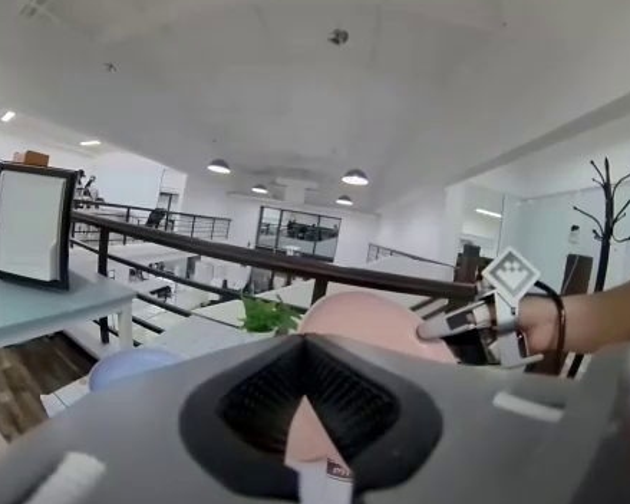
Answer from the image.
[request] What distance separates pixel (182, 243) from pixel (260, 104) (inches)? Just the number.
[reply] 148.8
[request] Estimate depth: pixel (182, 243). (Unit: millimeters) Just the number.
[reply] 950
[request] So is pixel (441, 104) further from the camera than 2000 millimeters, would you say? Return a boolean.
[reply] true
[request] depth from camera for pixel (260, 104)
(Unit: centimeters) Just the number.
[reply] 347.7
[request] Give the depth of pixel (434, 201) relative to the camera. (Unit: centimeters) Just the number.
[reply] 361.3
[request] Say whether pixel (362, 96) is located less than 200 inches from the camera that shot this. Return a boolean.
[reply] true
